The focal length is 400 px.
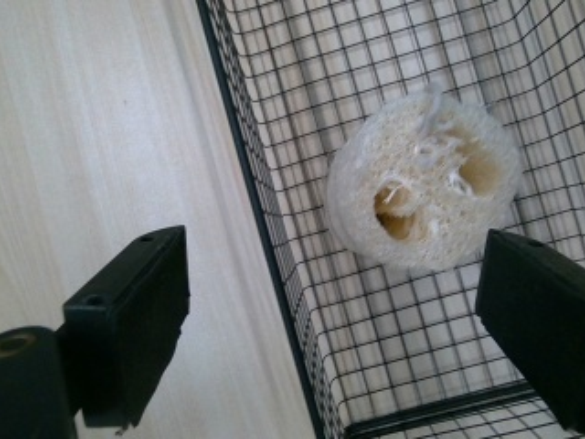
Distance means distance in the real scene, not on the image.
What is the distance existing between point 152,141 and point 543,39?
219 millimetres

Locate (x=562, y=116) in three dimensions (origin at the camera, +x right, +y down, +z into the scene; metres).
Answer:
(0.142, -0.054, 0.207)

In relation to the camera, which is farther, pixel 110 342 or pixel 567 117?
pixel 567 117

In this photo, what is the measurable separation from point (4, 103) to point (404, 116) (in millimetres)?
233

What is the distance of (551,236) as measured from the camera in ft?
0.681

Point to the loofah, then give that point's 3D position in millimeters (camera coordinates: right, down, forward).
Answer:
(423, 183), at (44, -12, 134)

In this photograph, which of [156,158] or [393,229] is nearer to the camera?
[393,229]

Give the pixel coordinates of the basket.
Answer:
[273, 266]

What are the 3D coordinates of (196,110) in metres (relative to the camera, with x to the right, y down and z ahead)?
(-0.054, -0.061, 0.223)

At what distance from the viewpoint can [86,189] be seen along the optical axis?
22.7cm

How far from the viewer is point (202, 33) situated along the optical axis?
0.732 feet

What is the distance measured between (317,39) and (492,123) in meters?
0.121

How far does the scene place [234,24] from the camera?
22.2 centimetres

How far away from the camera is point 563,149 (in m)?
0.207

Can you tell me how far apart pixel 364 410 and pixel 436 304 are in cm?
6.9

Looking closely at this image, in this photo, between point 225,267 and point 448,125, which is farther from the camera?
point 225,267

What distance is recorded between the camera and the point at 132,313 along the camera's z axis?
2.71 inches

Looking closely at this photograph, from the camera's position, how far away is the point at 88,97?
228mm

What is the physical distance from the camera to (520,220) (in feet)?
0.685
